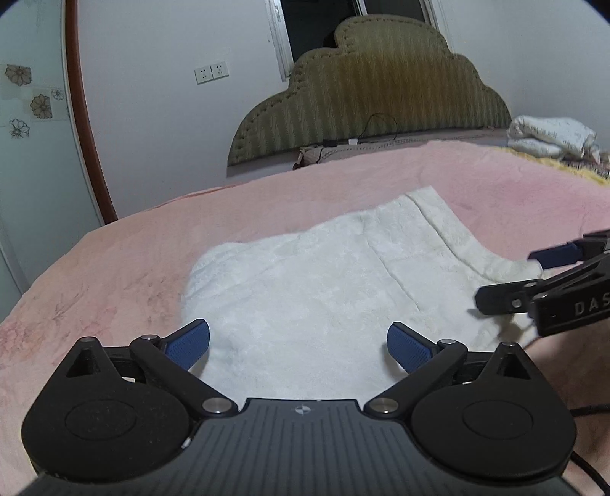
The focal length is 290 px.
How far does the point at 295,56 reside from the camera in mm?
1330

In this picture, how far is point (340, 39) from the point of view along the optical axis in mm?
1236

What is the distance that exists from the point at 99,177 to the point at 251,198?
126.3 centimetres

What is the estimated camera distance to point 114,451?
39 mm

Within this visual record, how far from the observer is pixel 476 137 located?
133.5 cm

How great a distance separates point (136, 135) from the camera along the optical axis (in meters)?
1.26

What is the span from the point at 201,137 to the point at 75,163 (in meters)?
0.73

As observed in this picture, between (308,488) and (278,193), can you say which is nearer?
(308,488)

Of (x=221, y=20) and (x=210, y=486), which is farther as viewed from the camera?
(x=221, y=20)

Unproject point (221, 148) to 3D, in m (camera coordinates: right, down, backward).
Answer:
(-0.435, -0.574, -1.400)

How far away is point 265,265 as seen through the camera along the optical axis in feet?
0.71

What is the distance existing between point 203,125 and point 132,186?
530 mm

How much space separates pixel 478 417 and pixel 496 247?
0.781 feet

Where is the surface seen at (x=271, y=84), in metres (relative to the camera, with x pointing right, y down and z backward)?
(-0.168, -0.923, -1.325)

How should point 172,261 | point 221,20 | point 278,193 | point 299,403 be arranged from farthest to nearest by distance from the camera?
point 221,20 → point 278,193 → point 172,261 → point 299,403

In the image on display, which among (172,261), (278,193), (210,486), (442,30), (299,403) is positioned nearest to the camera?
(210,486)

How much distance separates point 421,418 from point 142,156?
165.8cm

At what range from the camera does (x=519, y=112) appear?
1.61 meters

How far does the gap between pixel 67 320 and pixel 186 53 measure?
1.53 metres

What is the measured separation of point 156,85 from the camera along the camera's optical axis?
1180mm

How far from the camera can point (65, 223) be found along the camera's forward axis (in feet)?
3.13

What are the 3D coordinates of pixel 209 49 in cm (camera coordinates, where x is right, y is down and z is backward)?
(-50.3, -111.4, -117.3)

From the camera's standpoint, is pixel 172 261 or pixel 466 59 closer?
pixel 172 261
